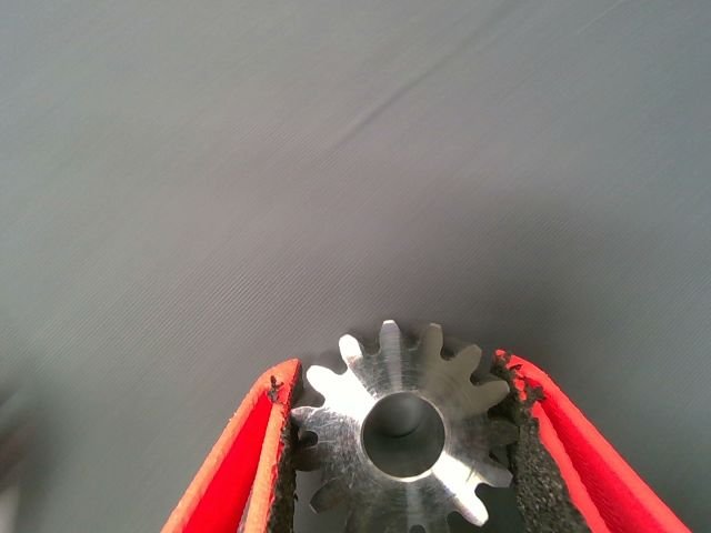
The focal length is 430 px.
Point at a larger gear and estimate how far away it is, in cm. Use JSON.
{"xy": [391, 494], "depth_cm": 7.3}
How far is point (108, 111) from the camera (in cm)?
11.3
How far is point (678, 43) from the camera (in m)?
0.11
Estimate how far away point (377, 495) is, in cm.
7.3
